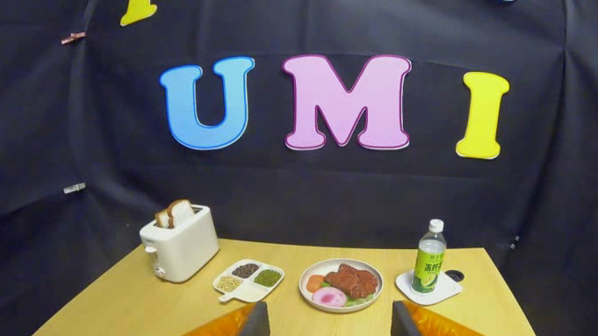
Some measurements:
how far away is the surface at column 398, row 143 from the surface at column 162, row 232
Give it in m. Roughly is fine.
0.69m.
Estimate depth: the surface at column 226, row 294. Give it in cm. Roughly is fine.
61cm.
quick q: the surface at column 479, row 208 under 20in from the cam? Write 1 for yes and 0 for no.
0
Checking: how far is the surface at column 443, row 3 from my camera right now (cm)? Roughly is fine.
62cm.
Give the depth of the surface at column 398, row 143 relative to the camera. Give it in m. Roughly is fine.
0.76m.
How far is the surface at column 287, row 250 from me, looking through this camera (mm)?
851mm.
